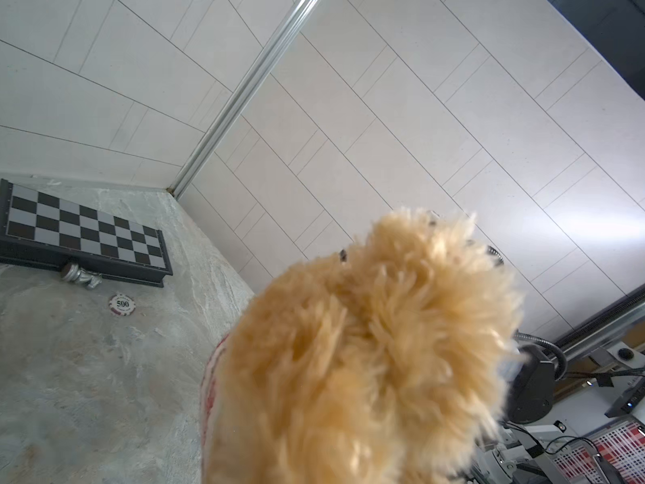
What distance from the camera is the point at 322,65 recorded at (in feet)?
2.47

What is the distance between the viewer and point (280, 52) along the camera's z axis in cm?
75.6

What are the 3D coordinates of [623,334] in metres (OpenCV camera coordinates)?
(0.686, 0.198, 0.660)

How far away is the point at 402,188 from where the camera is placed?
754 millimetres

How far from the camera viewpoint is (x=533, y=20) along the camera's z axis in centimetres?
67.2

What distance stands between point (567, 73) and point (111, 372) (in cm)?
104.3

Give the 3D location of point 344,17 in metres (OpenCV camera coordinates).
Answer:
(0.053, -0.537, 0.733)

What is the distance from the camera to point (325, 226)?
0.80 meters

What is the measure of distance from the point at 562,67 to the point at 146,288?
3.281 ft

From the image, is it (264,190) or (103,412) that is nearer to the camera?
(103,412)

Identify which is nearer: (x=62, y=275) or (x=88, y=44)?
(x=62, y=275)

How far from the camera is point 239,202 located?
32.77 inches

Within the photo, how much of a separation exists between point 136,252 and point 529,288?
3.011 ft

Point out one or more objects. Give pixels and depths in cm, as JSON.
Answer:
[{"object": "poker chip", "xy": [122, 303], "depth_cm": 43.3}]

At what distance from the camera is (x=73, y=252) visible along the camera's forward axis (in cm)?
39.2

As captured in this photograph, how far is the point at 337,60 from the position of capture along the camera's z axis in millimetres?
747

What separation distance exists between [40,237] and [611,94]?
1124 millimetres

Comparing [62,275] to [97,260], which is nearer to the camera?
[62,275]
